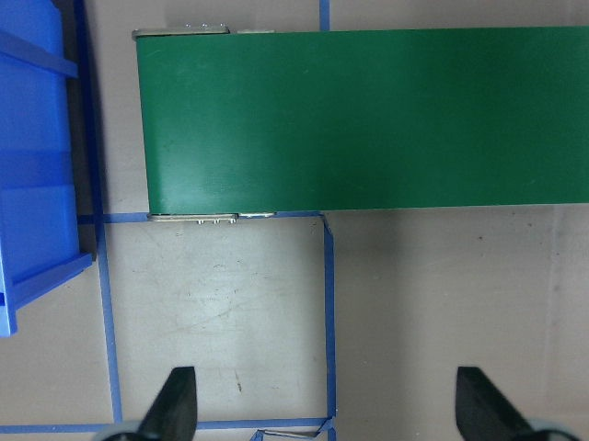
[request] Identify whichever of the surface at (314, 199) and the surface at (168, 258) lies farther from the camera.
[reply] Probably the surface at (168, 258).
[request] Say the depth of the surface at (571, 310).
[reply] Around 46.5 centimeters.
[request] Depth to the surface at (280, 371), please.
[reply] Close to 47.3 centimeters.
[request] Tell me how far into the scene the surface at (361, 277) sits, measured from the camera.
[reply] Roughly 45.7 centimeters from the viewpoint.
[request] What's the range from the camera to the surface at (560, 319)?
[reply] 46.6 centimeters from the camera.
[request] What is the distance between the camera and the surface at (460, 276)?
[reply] Maybe 45.8 centimeters.
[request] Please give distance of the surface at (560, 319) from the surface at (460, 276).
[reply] ~12.4 centimeters
